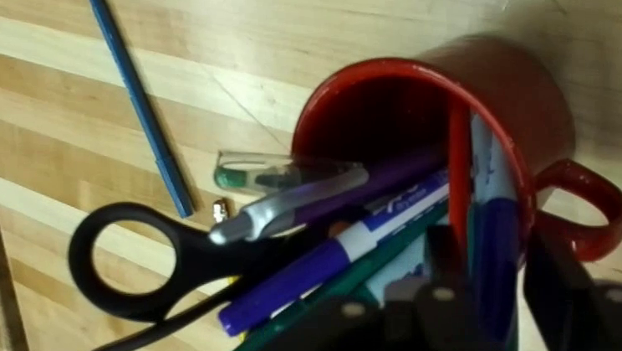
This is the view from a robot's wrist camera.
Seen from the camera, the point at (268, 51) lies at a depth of 32 cm.
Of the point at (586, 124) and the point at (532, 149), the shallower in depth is the point at (532, 149).
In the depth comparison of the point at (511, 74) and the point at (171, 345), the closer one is the point at (511, 74).
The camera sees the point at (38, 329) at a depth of 58 cm.
